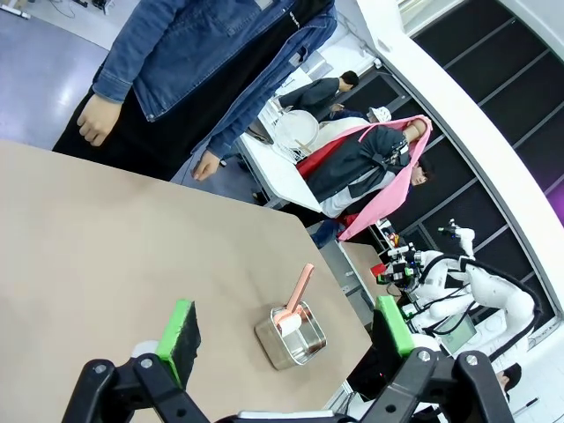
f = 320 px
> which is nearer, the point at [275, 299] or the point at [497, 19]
point at [275, 299]
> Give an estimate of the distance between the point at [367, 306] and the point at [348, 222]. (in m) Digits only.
0.58
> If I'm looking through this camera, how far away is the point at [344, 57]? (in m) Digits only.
4.75
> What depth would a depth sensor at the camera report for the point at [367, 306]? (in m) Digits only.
2.01
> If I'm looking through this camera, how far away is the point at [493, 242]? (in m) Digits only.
3.59
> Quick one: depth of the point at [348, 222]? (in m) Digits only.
2.16
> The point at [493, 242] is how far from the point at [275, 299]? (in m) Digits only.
4.01
